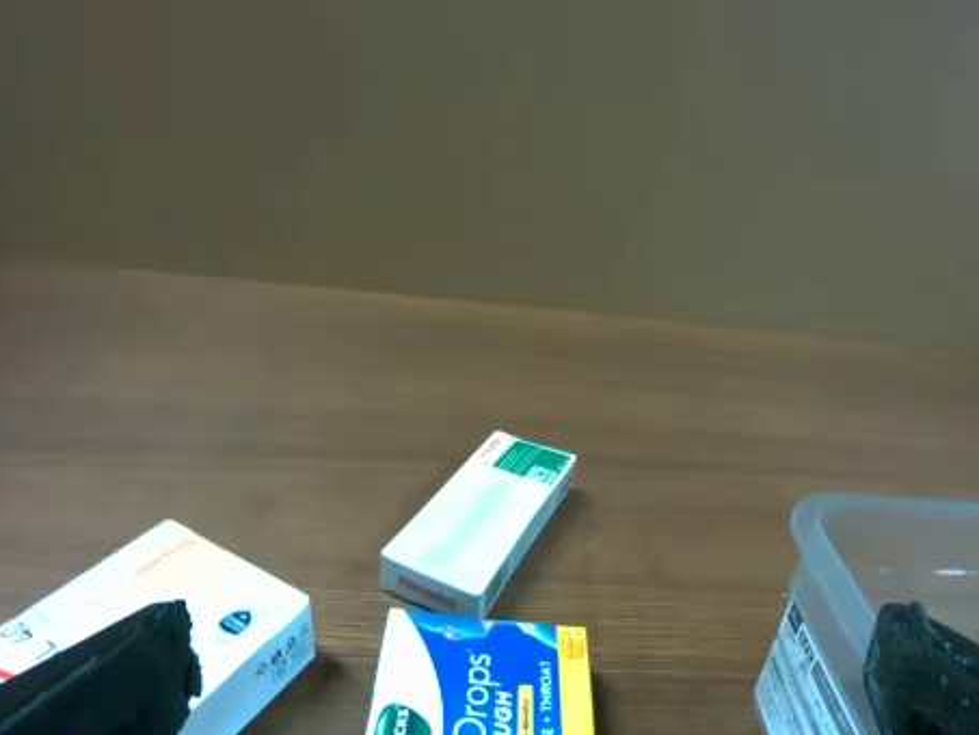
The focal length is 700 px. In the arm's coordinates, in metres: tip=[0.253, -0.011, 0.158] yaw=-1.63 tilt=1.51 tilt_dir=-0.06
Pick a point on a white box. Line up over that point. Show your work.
White box: at (450, 560)
Where the gripper would land: below the image
Error right in the image ≈ -0.018 m
Error up in the image ≈ 0.162 m
Image right, in the arm's axes = (cos(yaw), sin(yaw)) = (cos(-1.63), sin(-1.63)) = (-0.059, -0.998)
Image up, in the arm's axes = (-sin(yaw), cos(yaw)) = (0.998, -0.059)
Move = error right · image right + error up · image up = -0.018 · (-0.059, -0.998) + 0.162 · (0.998, -0.059) = (0.163, 0.008) m
New position = tip + move = (0.253, -0.011) + (0.163, 0.008) = (0.416, -0.003) m
Distance to move = √(0.163² + 0.008²) = 0.163 m
Lined up before moving (within 0.02 m)? 0.163 ≥ 0.02, so no
